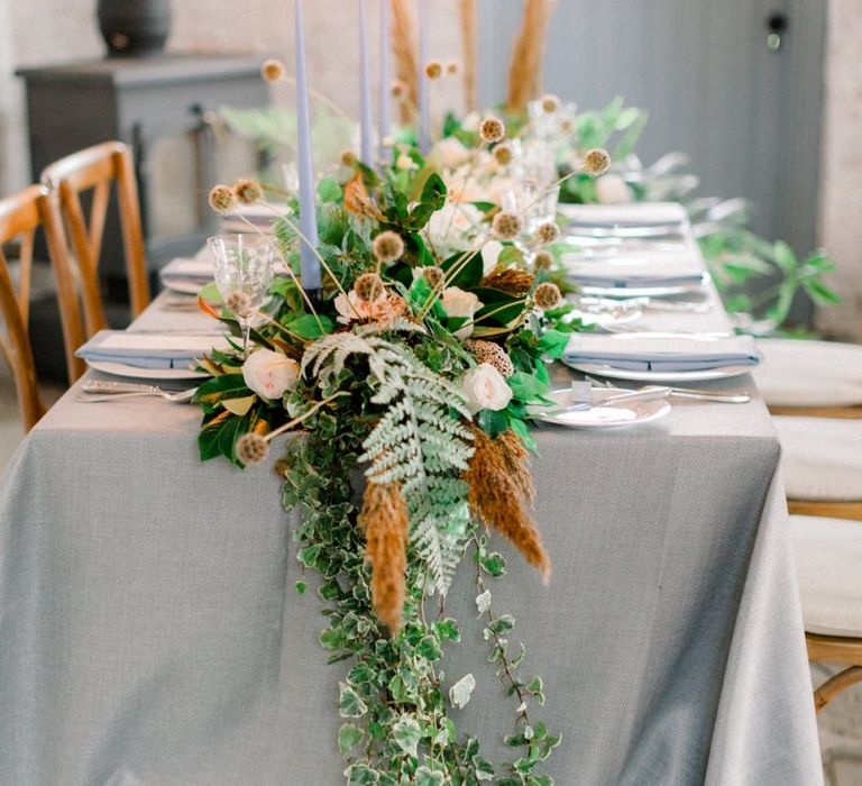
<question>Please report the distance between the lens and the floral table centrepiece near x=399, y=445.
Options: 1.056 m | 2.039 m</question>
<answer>2.039 m</answer>
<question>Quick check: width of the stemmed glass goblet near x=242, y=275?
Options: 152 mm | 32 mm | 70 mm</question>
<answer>70 mm</answer>
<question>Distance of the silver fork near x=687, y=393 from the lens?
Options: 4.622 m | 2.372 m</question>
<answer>2.372 m</answer>
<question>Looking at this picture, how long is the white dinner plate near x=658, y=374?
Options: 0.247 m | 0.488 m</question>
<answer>0.247 m</answer>
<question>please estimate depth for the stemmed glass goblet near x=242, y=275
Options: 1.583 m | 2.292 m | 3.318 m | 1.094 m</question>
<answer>2.292 m</answer>
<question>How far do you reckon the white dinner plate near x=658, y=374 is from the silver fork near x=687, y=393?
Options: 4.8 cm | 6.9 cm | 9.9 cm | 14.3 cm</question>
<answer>6.9 cm</answer>
